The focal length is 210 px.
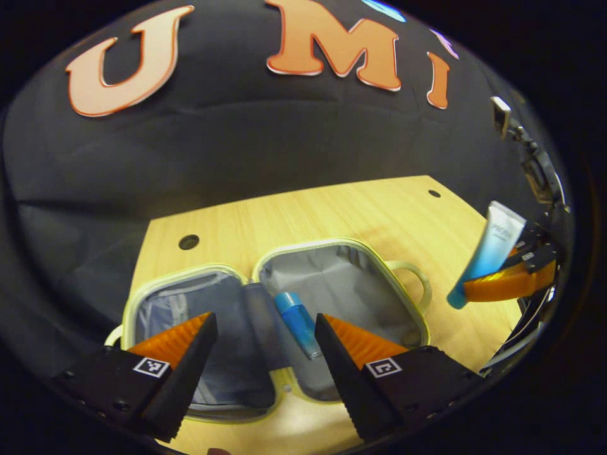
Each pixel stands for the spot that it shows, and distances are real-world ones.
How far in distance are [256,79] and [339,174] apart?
0.35 metres

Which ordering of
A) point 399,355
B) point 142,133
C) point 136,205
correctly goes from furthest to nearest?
1. point 136,205
2. point 142,133
3. point 399,355

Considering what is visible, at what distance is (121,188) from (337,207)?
0.54 meters

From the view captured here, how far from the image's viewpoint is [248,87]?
30.7 centimetres

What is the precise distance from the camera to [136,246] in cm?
44.2

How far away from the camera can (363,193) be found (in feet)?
1.79

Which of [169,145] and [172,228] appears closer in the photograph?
[169,145]

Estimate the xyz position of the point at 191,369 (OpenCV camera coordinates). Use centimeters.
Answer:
(-5.3, 8.4, 6.7)

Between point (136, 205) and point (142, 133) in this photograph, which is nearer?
point (142, 133)

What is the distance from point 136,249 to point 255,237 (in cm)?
38.1

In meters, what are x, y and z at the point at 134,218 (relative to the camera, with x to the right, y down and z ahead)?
(-0.445, -0.032, 0.400)

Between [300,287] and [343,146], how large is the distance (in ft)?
1.32

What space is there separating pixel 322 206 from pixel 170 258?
40.4 centimetres

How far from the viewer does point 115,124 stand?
224 millimetres

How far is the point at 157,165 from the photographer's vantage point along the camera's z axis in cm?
34.6

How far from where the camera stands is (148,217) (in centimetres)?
42.5

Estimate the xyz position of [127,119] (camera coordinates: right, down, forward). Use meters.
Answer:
(-0.340, -0.261, 0.234)

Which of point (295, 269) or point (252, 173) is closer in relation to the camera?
point (295, 269)

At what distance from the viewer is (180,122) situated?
12.11 inches

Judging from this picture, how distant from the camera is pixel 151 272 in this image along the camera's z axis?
0.36 m

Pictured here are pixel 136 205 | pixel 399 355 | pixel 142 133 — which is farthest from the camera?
pixel 136 205

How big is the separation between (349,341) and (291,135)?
17.76 inches

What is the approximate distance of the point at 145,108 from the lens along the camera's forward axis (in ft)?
0.79
